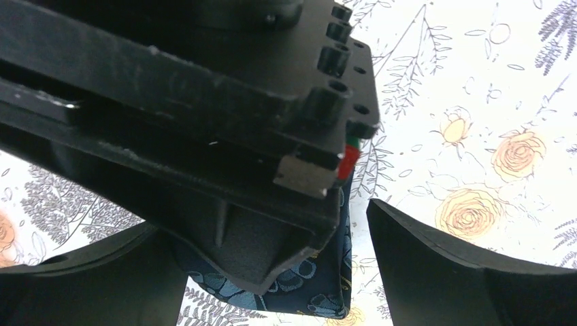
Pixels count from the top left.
### How far in front of the tool tip does the fabric at pixel (467, 162) sit along the gripper's axis, ignoring sideways offset?
2.3cm.

### left or right of the jaws: the fabric at pixel (467, 162)
Options: right | left
right

